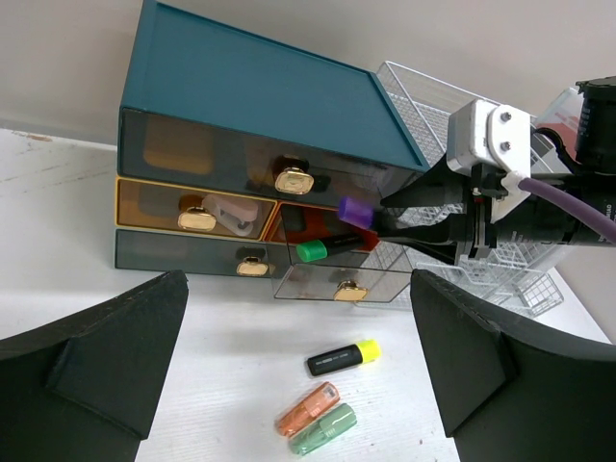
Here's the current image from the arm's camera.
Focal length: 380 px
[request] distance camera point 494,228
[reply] 27.6 cm
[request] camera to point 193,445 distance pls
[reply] 37.0 cm
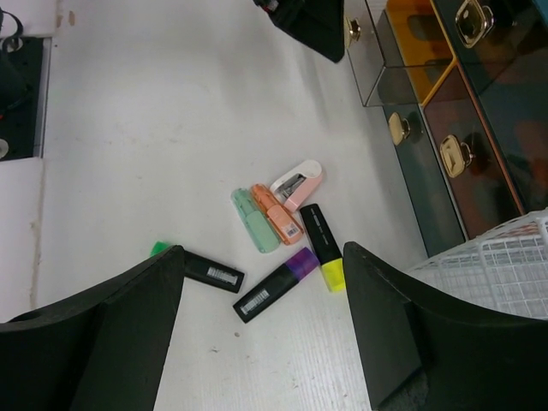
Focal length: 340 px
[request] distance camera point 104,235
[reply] 38.4 cm
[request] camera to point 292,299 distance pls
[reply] 37.3 cm
